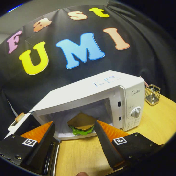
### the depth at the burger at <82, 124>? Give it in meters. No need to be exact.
About 0.27 m.

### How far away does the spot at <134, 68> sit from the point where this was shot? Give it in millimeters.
About 634 mm.

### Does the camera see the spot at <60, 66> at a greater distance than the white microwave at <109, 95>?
Yes.

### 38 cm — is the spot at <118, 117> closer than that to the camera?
Yes.

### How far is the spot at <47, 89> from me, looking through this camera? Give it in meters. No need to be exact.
About 0.64 m.

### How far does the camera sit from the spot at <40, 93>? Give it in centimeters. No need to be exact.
About 64 cm.

